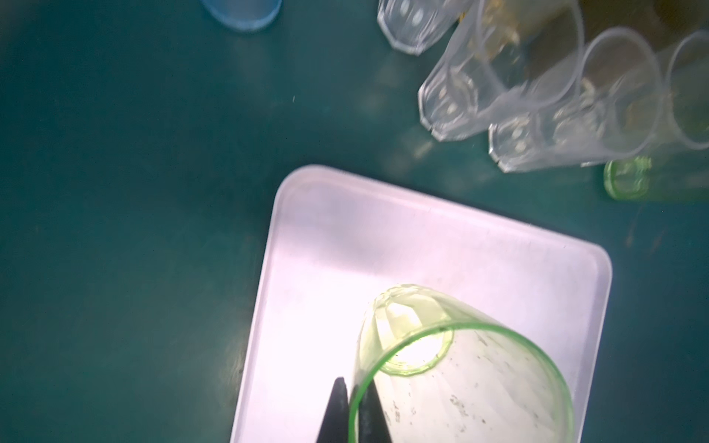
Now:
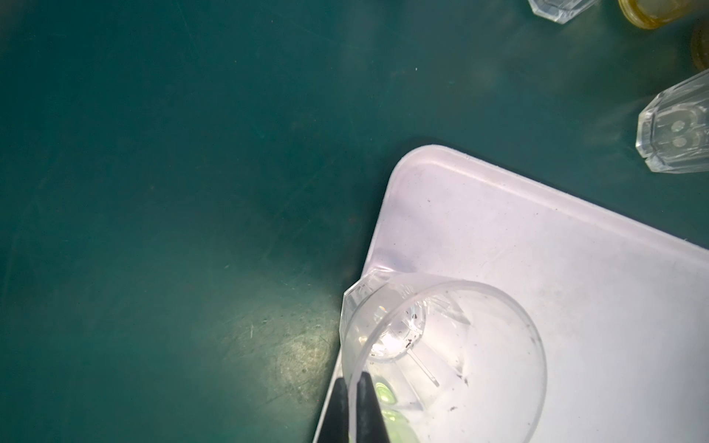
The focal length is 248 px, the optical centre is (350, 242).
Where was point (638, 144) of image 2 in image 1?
[491, 150]
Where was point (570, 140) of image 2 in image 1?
[436, 151]
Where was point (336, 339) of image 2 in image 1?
[246, 347]
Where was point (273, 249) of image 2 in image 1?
[174, 273]
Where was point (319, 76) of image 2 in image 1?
[202, 111]
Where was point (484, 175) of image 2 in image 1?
[365, 186]
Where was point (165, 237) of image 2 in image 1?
[60, 275]
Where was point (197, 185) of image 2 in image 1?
[88, 222]
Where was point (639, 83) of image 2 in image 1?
hidden
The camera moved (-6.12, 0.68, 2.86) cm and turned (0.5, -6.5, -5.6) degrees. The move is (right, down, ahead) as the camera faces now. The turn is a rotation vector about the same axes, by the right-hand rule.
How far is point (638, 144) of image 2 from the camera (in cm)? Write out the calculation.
In image 1: (491, 150)
Lens distortion: small
With the camera's turn undone = (491, 150) rotated by (-0.5, 6.5, 5.6) degrees = (540, 162)
Shift in x = 540 − 638 = -98 px
Pixels from centre = 540 − 350 = 190 px
Depth = (focal length × move right − pixels from centre × move ahead) / shift = (248 × (-6.12) − 190 × 2.86) / (-98) = (-1517.76 − 543.4) / (-98) = -2061.16 / (-98) = 21.0 cm
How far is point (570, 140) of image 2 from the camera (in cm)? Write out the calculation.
In image 1: (436, 151)
Lens distortion: small
With the camera's turn undone = (436, 151) rotated by (-0.5, 6.5, 5.6) degrees = (478, 160)
Shift in x = 478 − 570 = -92 px
Pixels from centre = 478 − 350 = 128 px
Depth = (focal length × move right − pixels from centre × move ahead) / shift = (248 × (-6.12) − 128 × 2.86) / (-92) = (-1517.76 − 366.08) / (-92) = -1883.84 / (-92) = 20.5 cm
